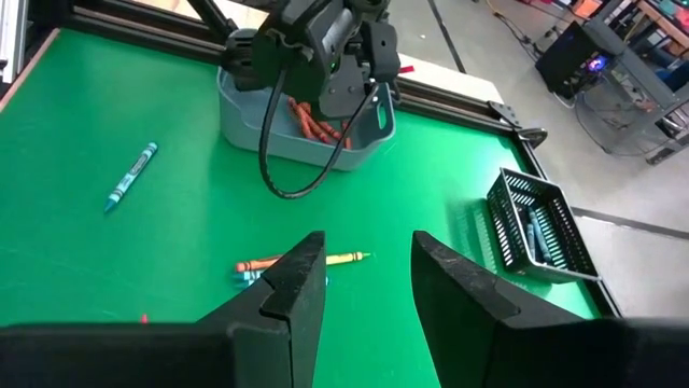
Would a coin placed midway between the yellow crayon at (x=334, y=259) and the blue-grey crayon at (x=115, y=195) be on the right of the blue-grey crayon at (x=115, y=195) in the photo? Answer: yes
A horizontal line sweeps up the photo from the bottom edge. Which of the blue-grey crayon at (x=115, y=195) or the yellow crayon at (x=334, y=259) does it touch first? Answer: the yellow crayon
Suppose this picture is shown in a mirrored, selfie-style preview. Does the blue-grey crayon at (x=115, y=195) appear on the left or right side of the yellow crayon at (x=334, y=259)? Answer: right
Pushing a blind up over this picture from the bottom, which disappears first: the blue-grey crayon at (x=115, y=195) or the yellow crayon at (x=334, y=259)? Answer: the yellow crayon
